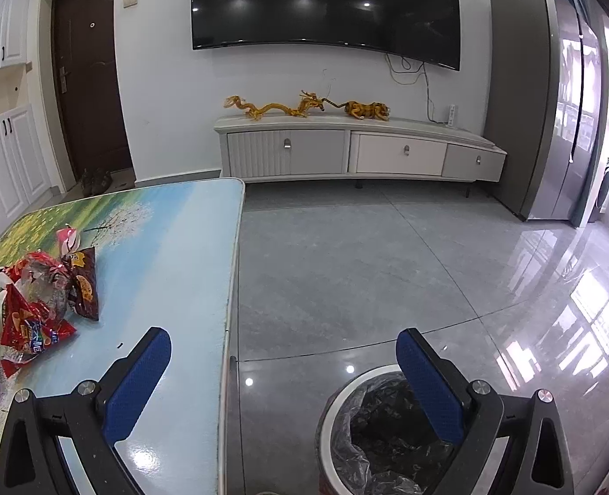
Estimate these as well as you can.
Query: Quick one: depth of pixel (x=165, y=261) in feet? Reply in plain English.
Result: 0.9 feet.
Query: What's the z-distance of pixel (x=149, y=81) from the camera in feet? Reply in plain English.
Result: About 3.6 feet.
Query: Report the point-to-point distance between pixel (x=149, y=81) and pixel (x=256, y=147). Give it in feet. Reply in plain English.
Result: Approximately 2.5 feet.
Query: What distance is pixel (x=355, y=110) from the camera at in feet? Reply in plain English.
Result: Pixel (x=355, y=110) sits about 4.2 feet away.
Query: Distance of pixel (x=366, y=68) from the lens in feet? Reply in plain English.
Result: I'd say 4.1 feet.
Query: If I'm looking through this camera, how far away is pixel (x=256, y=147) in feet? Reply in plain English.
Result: It's about 3.8 feet away.
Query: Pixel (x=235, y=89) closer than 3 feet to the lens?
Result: no
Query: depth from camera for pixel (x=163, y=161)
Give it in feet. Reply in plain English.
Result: 4.6 feet from the camera.
